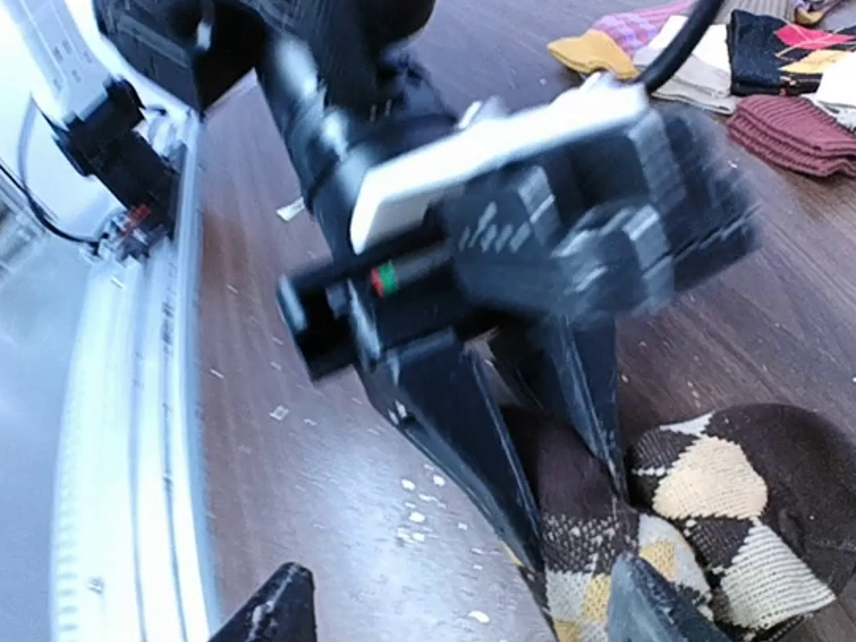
[request] Estimate the left/right move needed to align the gripper with the cloth at (x=750, y=508).
[reply] 0.08 m right.
[request] Quick one: depth of the cloth at (x=750, y=508)?
[reply] 0.13 m.
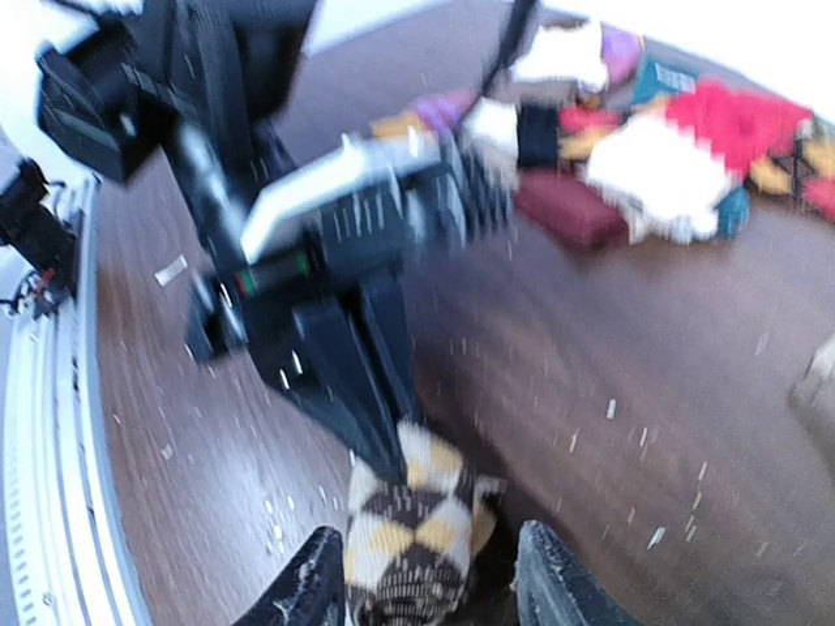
[request] Quick one: depth of the cloth at (x=415, y=537)?
[reply] 0.14 m.
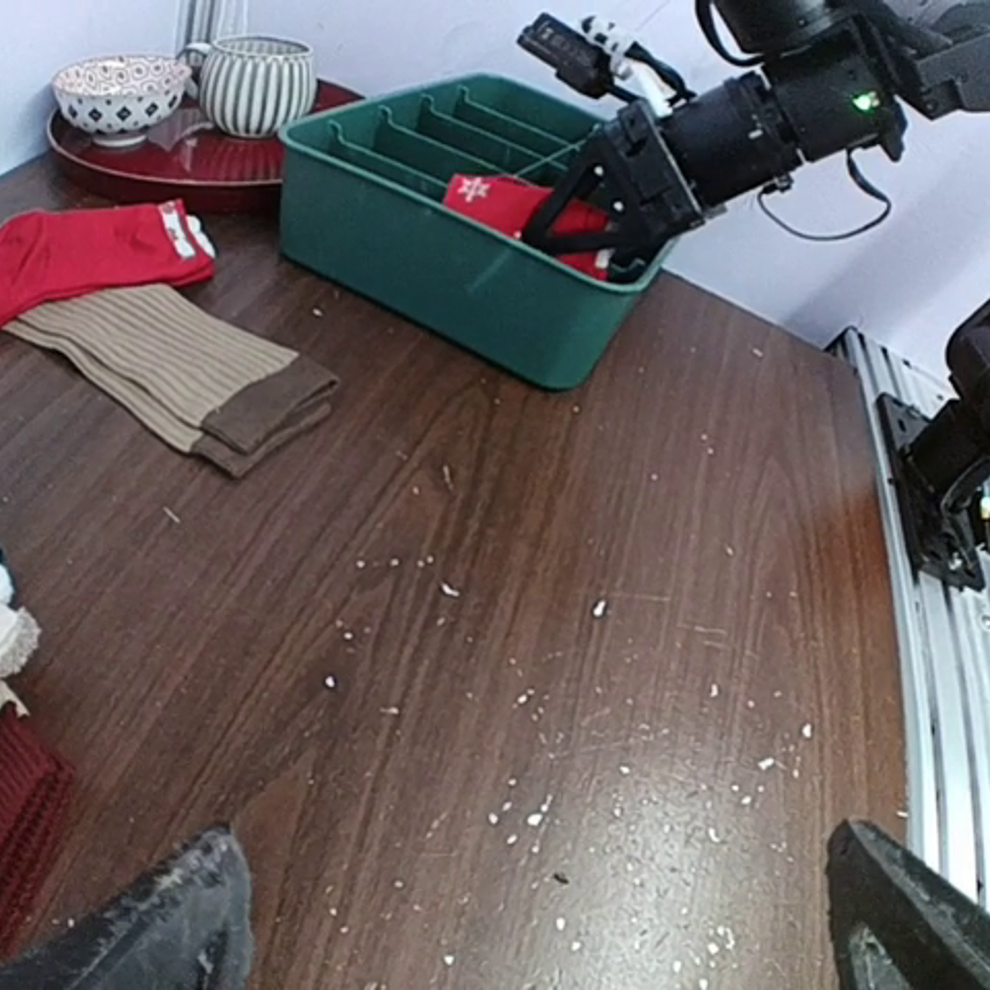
[request] Quick one: depth of the red sock at (x=48, y=256)?
[reply] 0.31 m.
